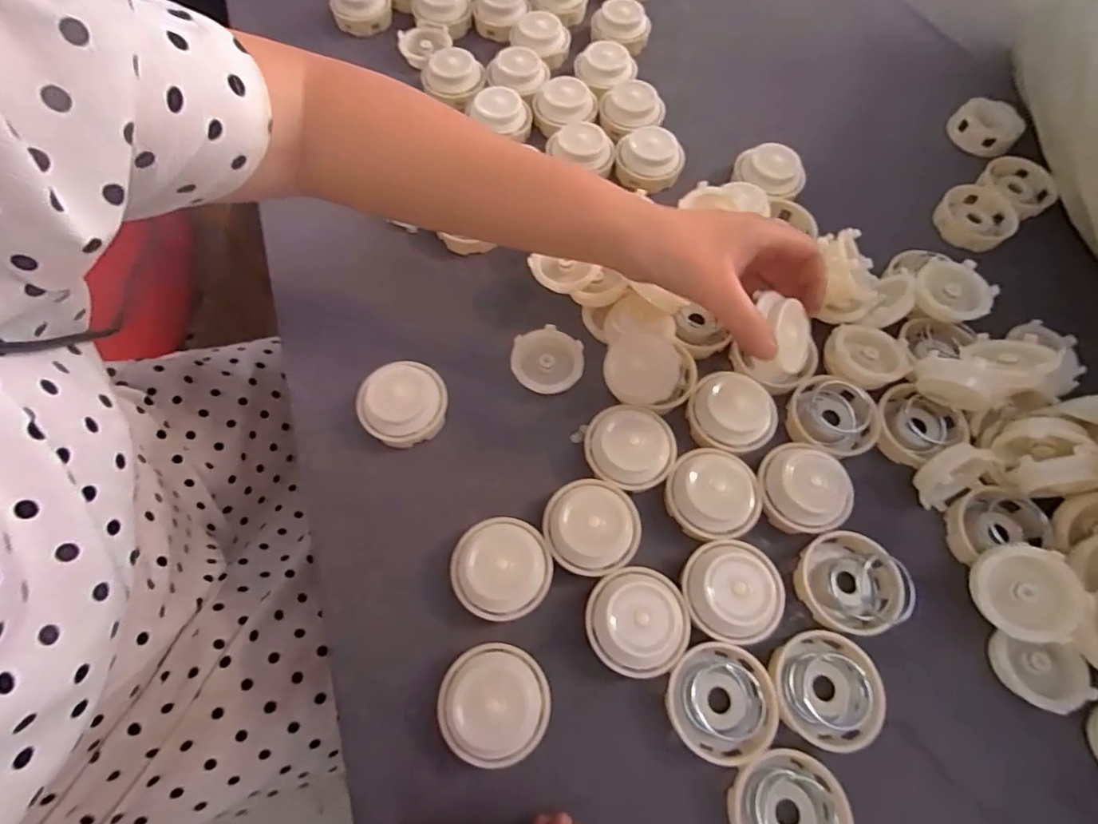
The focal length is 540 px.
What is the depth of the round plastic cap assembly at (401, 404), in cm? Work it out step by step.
Opposite edges: (354, 404), (448, 404)
Physical size ≈ 6.9 cm
Size in the image = 448 - 354 = 94 px
Depth = focal length × physical size / size in the image = 540 × 6.9 / 94 = 39.6 cm
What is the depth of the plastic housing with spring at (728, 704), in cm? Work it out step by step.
Opposite edges: (721, 642), (721, 766)
Physical size ≈ 7.5 cm
Size in the image = 766 - 642 = 124 px
Depth = focal length × physical size / size in the image = 540 × 7.5 / 124 = 32.7 cm
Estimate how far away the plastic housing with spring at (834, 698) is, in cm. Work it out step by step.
Opposite edges: (826, 631), (826, 751)
Physical size ≈ 7.4 cm
Size in the image = 751 - 631 = 120 px
Depth = focal length × physical size / size in the image = 540 × 7.4 / 120 = 33.3 cm
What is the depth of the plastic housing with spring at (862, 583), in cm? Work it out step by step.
Opposite edges: (793, 585), (914, 585)
Physical size ≈ 7.9 cm
Size in the image = 914 - 793 = 121 px
Depth = focal length × physical size / size in the image = 540 × 7.9 / 121 = 35.3 cm
